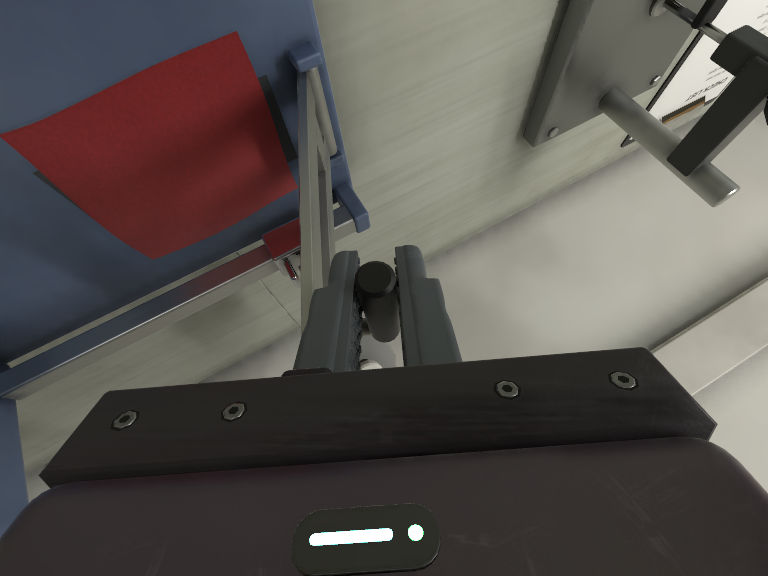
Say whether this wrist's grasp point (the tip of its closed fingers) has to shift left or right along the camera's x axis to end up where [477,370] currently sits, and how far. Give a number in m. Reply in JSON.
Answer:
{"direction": "right", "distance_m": 0.020}

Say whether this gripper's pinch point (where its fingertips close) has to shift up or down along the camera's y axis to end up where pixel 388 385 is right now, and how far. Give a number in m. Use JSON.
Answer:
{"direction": "down", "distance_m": 0.027}

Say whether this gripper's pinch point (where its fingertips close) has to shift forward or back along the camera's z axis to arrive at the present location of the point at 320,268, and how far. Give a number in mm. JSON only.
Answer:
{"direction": "forward", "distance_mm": 30}

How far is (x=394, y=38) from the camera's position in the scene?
289 millimetres

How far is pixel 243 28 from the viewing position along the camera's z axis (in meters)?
0.21

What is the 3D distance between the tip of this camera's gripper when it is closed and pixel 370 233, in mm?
339

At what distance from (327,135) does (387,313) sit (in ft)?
0.60

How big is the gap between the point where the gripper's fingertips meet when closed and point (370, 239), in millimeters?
350

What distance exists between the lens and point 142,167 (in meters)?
0.24

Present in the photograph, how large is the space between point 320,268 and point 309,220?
24 millimetres

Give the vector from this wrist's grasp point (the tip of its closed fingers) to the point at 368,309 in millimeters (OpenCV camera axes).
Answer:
(-3, 16, -26)

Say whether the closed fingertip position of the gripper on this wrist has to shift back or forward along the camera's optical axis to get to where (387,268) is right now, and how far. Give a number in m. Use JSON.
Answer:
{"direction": "back", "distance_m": 0.035}

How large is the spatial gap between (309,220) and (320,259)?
0.071 feet

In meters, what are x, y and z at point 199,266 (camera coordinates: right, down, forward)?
(-0.163, -0.019, 0.340)

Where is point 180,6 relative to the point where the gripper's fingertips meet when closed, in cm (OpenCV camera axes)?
(-9.5, -12.7, 2.1)

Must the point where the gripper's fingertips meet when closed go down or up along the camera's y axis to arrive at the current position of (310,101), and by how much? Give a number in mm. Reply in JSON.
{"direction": "up", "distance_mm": 103}

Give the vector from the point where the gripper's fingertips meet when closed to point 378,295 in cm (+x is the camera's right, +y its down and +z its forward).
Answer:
(0.1, 1.1, -3.8)

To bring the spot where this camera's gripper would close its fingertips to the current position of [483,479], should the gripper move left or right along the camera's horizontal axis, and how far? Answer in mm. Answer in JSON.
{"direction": "right", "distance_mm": 17}

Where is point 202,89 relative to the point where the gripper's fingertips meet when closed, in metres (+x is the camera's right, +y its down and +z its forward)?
(-0.101, -0.105, 0.056)

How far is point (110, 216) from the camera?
0.838 feet
